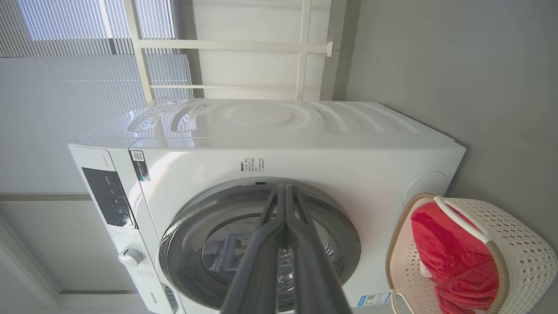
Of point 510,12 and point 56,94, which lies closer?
point 510,12

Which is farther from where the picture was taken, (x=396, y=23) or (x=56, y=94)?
(x=56, y=94)

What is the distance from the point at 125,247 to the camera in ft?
1.56

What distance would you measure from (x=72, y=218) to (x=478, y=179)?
7.000ft

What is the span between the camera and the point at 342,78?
105.3 cm

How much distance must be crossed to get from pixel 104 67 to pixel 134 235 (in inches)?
41.36

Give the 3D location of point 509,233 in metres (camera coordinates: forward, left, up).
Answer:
(0.259, -0.296, -0.097)

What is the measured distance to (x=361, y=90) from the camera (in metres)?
0.94

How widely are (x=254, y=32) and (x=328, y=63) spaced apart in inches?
15.40

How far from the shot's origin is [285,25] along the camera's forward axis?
101.0 cm

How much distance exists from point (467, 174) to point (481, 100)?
155 mm

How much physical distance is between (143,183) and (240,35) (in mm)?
885

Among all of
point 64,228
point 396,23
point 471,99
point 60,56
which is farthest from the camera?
point 64,228

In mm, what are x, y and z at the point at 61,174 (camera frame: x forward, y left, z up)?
(1293, 1380, -107)

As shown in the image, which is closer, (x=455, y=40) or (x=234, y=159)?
(x=234, y=159)

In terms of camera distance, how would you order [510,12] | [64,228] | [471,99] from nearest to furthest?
[510,12] < [471,99] < [64,228]

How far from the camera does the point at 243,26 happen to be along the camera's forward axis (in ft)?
3.27

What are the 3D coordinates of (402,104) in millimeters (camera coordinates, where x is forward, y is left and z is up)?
(663, -388, 169)

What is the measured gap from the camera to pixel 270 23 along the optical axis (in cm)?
99.7

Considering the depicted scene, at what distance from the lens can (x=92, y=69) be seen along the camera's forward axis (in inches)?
41.62

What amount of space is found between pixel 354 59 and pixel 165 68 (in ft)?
3.04

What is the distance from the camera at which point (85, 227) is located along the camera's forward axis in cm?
146.3

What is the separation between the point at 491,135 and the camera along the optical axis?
396mm
